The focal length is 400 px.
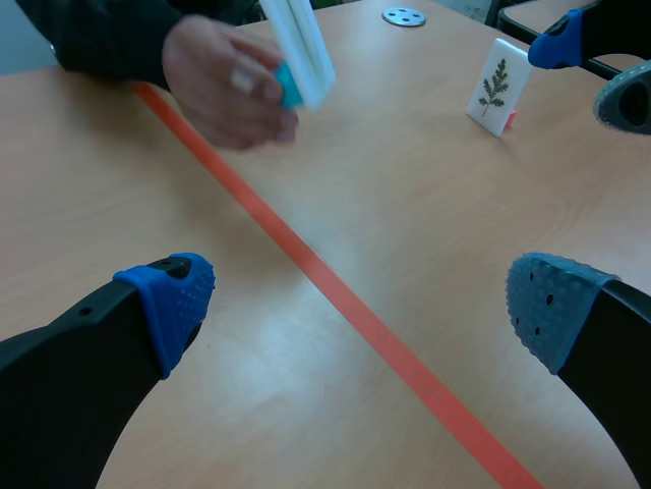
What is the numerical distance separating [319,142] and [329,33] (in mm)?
246

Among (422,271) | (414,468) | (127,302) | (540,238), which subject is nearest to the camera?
(127,302)

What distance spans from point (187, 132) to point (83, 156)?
96 mm

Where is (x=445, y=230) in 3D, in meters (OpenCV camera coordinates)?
(0.100, -0.019, 0.347)

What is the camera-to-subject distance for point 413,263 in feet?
1.06

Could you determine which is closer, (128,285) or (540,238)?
(128,285)

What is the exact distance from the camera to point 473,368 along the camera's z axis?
27.1 centimetres

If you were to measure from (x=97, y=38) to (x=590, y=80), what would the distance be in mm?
592

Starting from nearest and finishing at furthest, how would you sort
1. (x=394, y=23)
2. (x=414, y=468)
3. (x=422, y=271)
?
(x=414, y=468)
(x=422, y=271)
(x=394, y=23)

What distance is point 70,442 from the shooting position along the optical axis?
7.0cm

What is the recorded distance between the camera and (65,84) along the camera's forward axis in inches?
17.13

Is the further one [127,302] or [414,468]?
[414,468]

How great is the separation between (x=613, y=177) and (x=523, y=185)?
0.349 ft

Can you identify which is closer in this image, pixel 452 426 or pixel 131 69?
pixel 452 426

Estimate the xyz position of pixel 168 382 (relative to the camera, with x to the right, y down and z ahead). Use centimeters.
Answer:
(-10.1, 8.2, 24.9)

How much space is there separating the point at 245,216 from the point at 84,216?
130mm

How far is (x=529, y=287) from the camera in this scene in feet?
0.34

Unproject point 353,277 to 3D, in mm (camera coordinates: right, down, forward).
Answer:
(19, 20, 309)

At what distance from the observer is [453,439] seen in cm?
24.2

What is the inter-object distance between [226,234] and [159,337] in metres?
0.24

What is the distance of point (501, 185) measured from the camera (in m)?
0.39

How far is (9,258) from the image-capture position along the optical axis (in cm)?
29.4

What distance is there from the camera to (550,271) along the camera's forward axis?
0.306 feet
